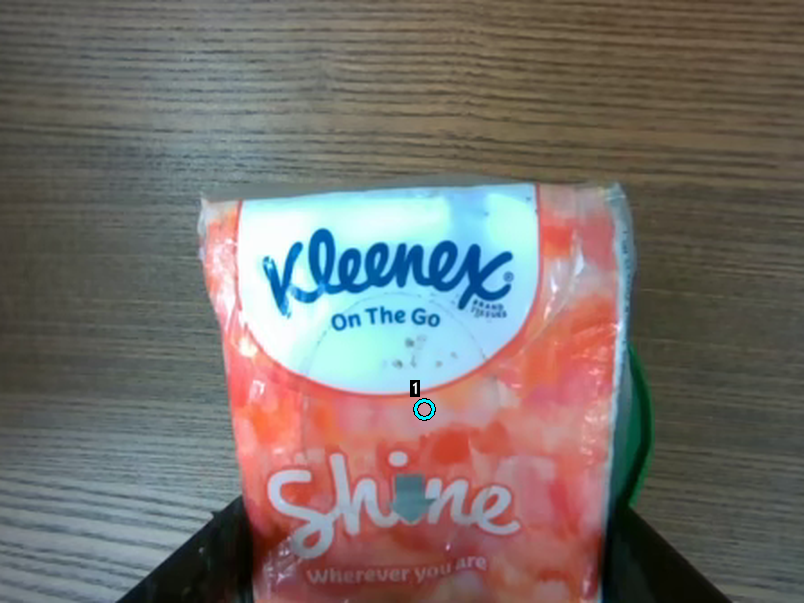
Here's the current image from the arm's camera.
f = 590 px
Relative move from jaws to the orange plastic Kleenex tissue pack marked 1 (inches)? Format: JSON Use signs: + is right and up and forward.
{"right_in": 0.0, "up_in": 1.2, "forward_in": -0.4}

